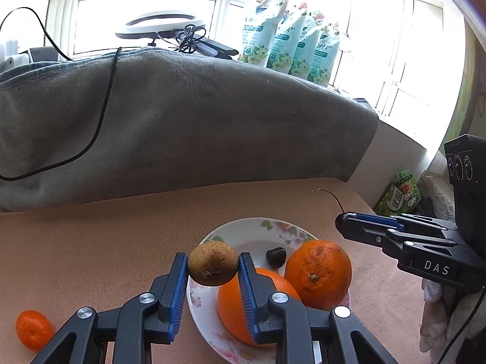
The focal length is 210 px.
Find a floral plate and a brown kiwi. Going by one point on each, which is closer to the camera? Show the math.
Floral plate: pixel (254, 236), depth ~ 24.4 cm
Brown kiwi: pixel (212, 263), depth ~ 10.6 cm
Depths: 10.6 < 24.4
Closer to the camera: brown kiwi
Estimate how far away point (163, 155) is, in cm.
23.0
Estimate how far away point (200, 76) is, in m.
0.19
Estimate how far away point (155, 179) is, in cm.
25.0
